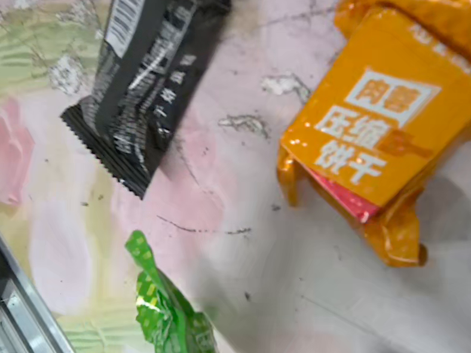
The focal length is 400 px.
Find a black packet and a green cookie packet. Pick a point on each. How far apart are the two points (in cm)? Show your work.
Black packet: at (170, 8), depth ~ 13.0 cm
Green cookie packet: at (182, 352), depth ~ 9.5 cm
Difference across the image ~ 9.0 cm
Depth difference = 13.0 - 9.5 = 3.5 cm
Total distance = sqrt(difference across the image**2 + depth difference**2) = sqrt(9.0**2 + 3.5**2) = 9.7 cm
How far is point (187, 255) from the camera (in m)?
0.169
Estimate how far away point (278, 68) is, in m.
0.132
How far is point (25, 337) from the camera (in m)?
0.270
